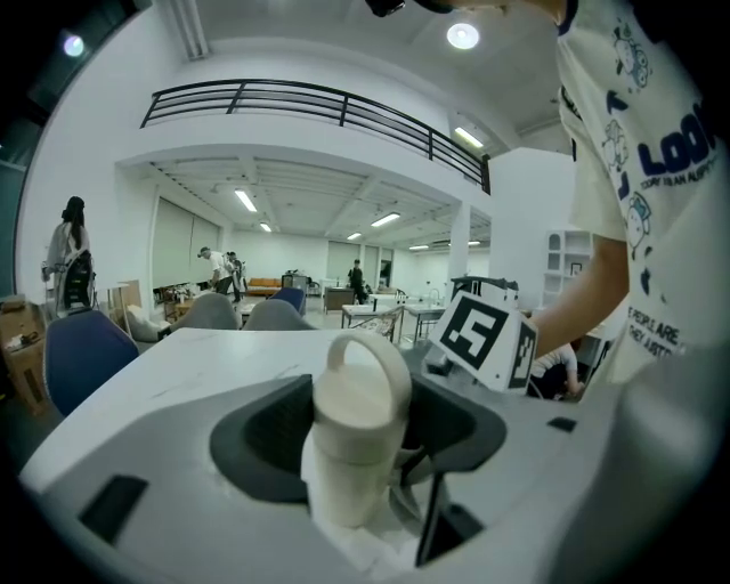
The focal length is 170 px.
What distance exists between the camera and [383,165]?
190.7 cm

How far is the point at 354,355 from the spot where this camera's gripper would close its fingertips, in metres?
0.40

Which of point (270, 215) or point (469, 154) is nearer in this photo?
point (469, 154)

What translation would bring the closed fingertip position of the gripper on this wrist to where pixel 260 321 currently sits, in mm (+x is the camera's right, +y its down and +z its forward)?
(-600, 115, 799)

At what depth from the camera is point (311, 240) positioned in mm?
5334

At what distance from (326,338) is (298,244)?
17.429 feet

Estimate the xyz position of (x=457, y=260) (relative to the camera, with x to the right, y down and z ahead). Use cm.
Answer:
(155.7, -51.6, 256.0)

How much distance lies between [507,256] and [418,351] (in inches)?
92.73

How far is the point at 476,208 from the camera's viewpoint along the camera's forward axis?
2585 mm

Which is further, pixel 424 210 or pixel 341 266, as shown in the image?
pixel 341 266

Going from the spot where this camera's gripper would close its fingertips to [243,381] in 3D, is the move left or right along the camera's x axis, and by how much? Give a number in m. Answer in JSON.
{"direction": "left", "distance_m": 0.260}

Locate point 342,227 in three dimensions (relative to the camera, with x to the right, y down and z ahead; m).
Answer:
(-0.581, -1.927, 4.898)

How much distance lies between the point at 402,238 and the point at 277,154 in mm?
4237

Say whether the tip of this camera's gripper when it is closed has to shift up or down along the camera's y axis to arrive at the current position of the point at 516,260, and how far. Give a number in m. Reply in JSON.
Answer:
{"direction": "up", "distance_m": 0.602}

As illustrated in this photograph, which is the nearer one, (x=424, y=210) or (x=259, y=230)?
(x=424, y=210)

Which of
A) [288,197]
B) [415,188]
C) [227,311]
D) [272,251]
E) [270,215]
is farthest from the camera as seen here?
[272,251]

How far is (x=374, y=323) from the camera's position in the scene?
66.63 inches

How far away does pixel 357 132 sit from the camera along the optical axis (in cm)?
169.5

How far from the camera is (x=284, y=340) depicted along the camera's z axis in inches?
20.63

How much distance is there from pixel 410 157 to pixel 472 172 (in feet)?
5.88

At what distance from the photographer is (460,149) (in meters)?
2.53

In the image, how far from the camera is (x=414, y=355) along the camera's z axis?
2.23 meters

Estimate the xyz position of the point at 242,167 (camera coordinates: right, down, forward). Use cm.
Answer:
(-190.5, -199.4, 203.2)

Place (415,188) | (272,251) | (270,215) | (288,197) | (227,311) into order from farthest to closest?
1. (272,251)
2. (270,215)
3. (288,197)
4. (415,188)
5. (227,311)

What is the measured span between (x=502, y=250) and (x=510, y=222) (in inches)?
20.89

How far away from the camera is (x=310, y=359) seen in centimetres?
43.2

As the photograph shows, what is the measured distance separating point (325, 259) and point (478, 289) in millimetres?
4691
